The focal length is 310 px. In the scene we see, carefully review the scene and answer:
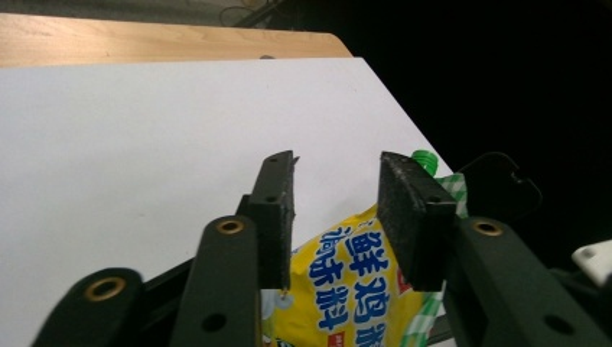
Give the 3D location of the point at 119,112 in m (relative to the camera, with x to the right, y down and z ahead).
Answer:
(-0.173, -0.057, 0.290)

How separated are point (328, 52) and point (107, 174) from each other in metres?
0.481

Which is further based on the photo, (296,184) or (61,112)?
(296,184)

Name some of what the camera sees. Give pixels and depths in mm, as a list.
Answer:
- pouch (347,275): 169 mm

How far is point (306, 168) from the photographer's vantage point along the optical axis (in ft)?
1.256

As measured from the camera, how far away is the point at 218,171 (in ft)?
1.030

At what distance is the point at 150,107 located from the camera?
0.312 m

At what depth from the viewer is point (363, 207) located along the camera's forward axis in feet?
1.314

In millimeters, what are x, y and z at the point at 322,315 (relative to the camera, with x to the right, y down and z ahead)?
(10, 77, 167)

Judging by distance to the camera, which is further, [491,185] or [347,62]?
[347,62]

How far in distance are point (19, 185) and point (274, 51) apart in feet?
1.307

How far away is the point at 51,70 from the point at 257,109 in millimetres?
204

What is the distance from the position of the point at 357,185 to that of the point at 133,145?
26.6cm

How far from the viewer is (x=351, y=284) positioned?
0.544ft

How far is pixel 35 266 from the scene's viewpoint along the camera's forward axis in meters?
0.201

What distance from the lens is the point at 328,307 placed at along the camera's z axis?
0.168 m

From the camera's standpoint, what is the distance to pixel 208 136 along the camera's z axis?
330 millimetres

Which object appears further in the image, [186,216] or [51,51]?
[51,51]
